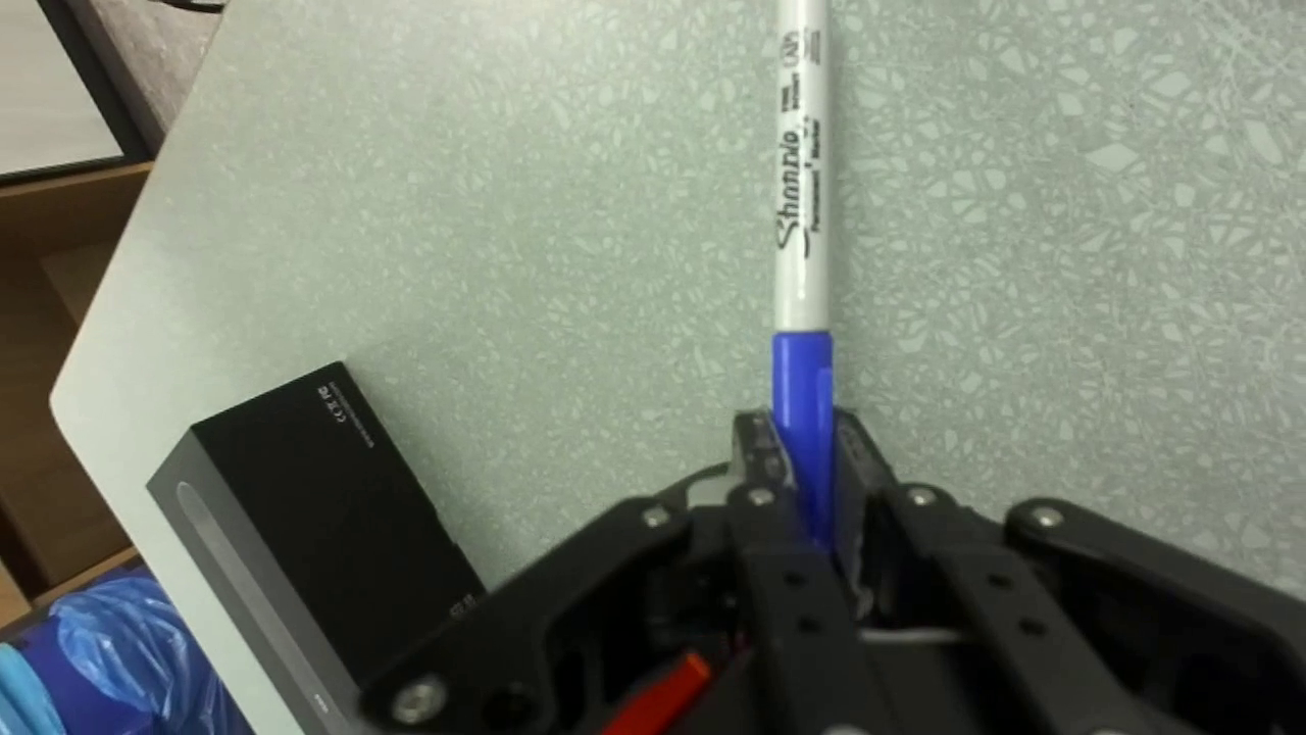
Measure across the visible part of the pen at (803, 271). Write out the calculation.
Physical size ≈ 1.2 cm
Edges: (775, 271), (830, 272)
Size in pixels = √((830 − 775)² + (272 − 271)²) = 55 px
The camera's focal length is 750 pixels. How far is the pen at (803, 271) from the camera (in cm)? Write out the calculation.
Distance from the camera = focal length × physical size ÷ size in pixels = 750 × 1.2 ÷ 55 = 16.4 cm
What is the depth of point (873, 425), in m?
0.22
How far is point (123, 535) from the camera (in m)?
1.96
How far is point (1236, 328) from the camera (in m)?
0.17
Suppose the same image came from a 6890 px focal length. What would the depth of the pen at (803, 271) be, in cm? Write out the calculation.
Distance from the camera = focal length × physical size ÷ size in pixels = 6890 × 1.2 ÷ 55 = 150.3 cm
